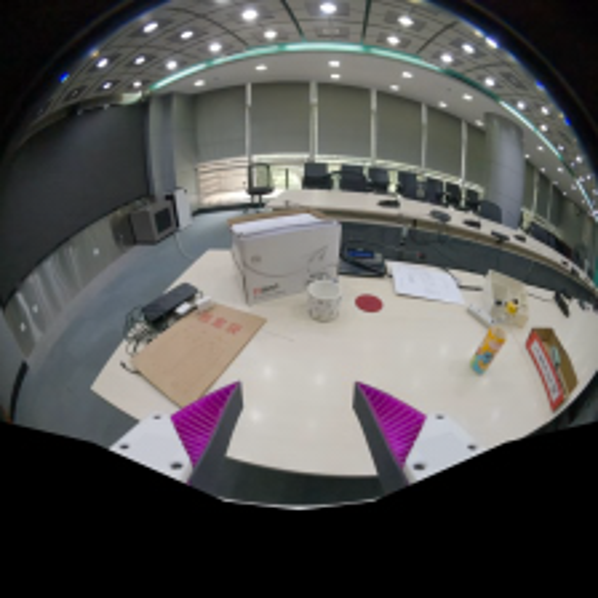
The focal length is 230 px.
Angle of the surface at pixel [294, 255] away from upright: 0 degrees
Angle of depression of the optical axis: 35 degrees
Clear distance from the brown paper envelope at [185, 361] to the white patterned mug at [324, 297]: 13 cm
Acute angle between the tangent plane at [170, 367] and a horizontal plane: 3 degrees
